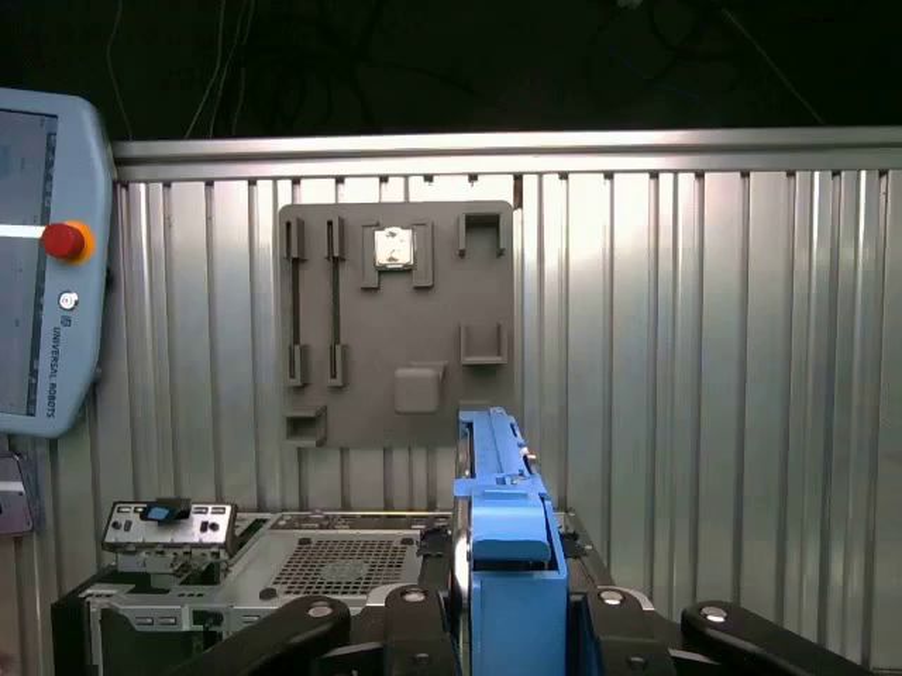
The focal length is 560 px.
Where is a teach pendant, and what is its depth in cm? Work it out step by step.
Position in the image: (41, 268)
Endpoints: (57, 95), (57, 435)
Span in pixels = 435 - 95 = 340 px
Actual span ≈ 29.2 cm
Distance from the camera = focal length × actual span / span in pixels = 560 × 29.2 / 340 = 48.1 cm
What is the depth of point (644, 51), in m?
1.28
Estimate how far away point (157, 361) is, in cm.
51.4
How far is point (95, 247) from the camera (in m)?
0.47
